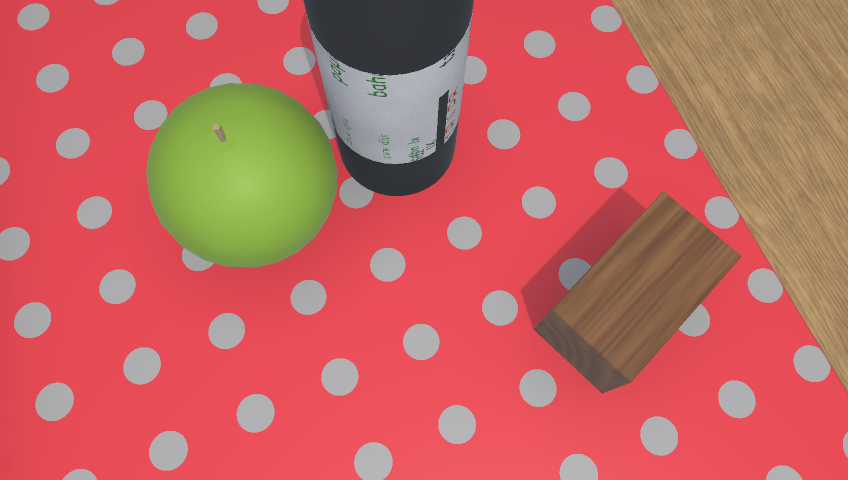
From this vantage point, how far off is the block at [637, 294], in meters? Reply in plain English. Depth: 0.291 m.
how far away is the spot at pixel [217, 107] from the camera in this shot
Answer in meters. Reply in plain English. Approximately 0.284 m.
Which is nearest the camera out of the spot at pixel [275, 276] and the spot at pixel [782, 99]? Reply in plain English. The spot at pixel [275, 276] is closer to the camera.
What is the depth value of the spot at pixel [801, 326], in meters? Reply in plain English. It's roughly 0.335 m from the lens.
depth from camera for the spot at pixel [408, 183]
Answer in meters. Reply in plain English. Roughly 0.338 m from the viewpoint.
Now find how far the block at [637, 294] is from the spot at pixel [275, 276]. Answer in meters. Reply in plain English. 0.168 m or so.
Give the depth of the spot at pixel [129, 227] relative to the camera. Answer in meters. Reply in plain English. It's roughly 0.346 m from the lens.
